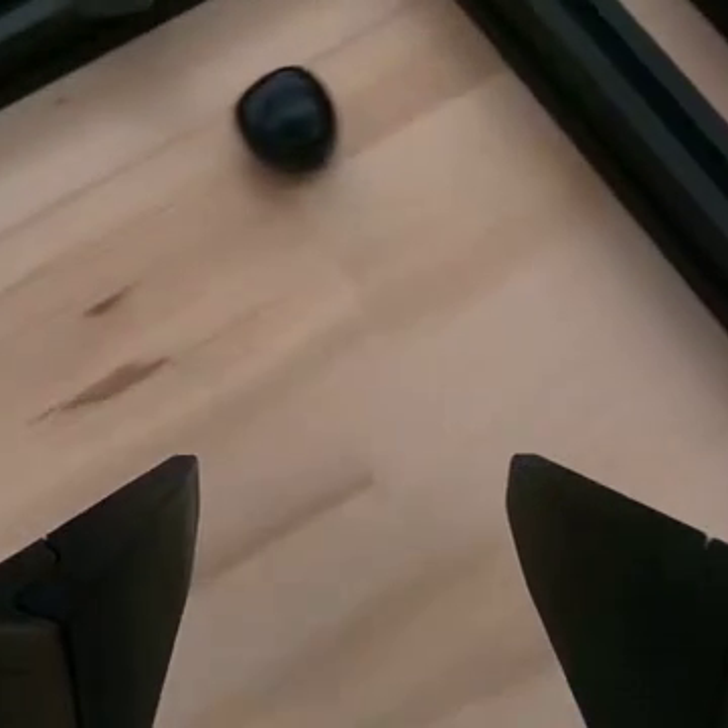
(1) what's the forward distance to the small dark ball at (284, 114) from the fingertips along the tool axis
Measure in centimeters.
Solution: Approx. 7.7 centimeters.
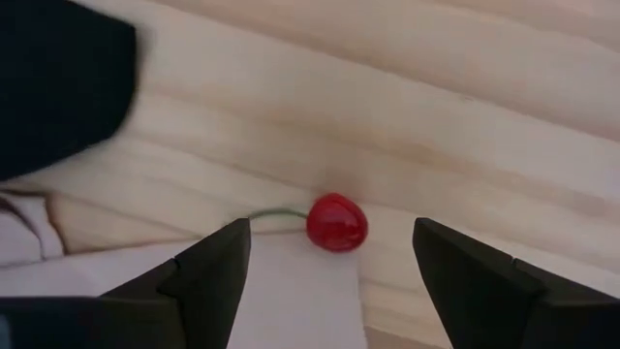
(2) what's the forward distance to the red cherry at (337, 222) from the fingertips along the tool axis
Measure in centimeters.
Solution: Approx. 2.1 centimeters.
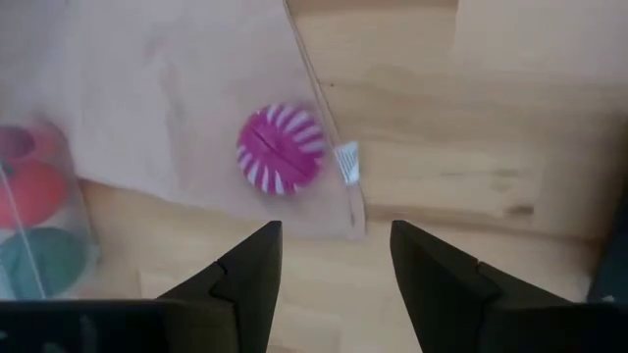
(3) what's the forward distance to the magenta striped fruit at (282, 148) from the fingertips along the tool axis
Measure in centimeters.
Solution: Approx. 8.7 centimeters.
